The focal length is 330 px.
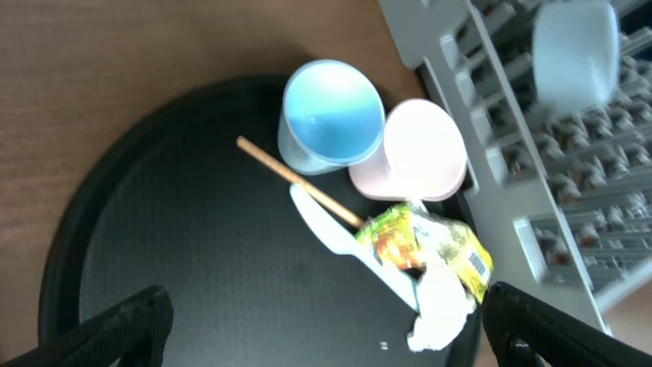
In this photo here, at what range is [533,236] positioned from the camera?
0.989ft

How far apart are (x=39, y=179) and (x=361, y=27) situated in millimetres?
329

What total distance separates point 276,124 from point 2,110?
0.205m

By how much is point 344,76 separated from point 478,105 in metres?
0.143

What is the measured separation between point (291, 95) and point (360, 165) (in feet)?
0.290

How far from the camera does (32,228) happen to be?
0.236 m

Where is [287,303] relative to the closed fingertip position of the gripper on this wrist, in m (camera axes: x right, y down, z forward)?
(-0.034, 0.067, 0.184)

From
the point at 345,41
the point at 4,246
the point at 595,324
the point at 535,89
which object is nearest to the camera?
the point at 4,246

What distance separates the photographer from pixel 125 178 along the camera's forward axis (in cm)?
25.8

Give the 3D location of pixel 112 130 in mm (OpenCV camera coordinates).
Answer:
(-175, -43, 266)

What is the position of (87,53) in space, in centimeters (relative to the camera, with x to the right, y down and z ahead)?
(-20.0, -10.8, 27.1)

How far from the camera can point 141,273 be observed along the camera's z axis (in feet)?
0.817

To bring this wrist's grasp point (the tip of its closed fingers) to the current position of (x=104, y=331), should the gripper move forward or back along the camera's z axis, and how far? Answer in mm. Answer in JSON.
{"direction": "back", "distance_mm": 27}

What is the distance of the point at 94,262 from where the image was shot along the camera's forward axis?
24.1 cm

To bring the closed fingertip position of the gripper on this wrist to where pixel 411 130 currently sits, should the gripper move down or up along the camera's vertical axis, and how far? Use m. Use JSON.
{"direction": "up", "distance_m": 0.076}

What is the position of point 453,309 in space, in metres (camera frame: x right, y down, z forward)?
(0.112, 0.112, 0.296)

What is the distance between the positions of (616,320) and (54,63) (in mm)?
644

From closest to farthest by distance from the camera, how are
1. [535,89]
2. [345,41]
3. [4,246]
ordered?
[4,246], [535,89], [345,41]

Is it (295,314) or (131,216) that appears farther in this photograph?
(295,314)

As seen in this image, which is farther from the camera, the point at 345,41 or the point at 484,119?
the point at 345,41

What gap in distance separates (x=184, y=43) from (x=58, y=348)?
0.299 meters

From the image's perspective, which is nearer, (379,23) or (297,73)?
(297,73)

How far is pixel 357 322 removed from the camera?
0.966 feet

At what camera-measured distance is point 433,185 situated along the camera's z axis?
0.837 feet

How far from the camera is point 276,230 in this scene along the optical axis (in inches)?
11.34

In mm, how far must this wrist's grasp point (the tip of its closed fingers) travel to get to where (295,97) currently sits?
173

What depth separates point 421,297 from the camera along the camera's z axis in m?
0.302
